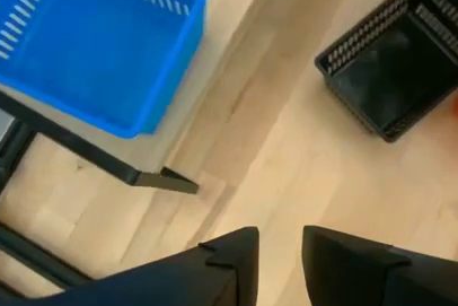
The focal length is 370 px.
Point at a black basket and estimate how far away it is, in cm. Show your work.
Position in the image: (423, 42)
Opposite edges: (373, 12), (444, 95)
Size in the image = sqrt((444 - 373)**2 + (95 - 12)**2) = 109 px
Physical size ~ 11.6 cm
Distance from the camera = focal length * physical size / size in the image = 370 * 11.6 / 109 = 39.4 cm
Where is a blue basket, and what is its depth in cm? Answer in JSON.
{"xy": [85, 41], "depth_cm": 26.7}
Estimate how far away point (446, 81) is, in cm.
39.5
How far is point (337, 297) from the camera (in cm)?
8.3
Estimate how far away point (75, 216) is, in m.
0.406
